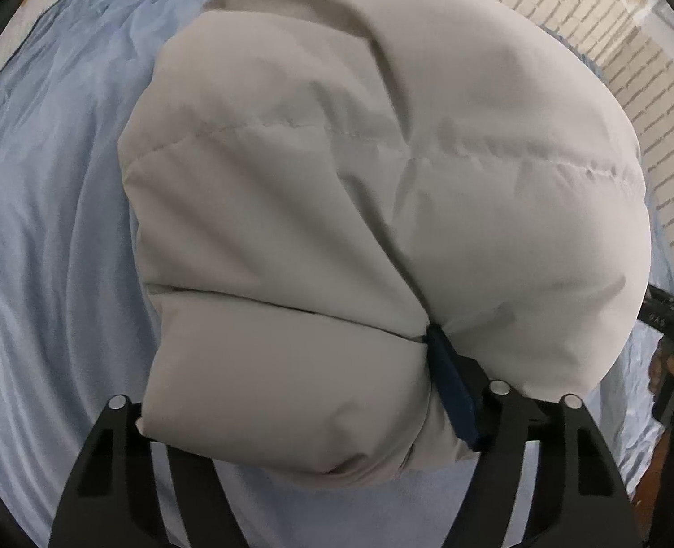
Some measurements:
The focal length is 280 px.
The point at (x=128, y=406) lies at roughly 6.6 cm from the camera.
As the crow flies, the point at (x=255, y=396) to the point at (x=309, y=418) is 1.8 cm.
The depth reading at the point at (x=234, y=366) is 7.4 cm.
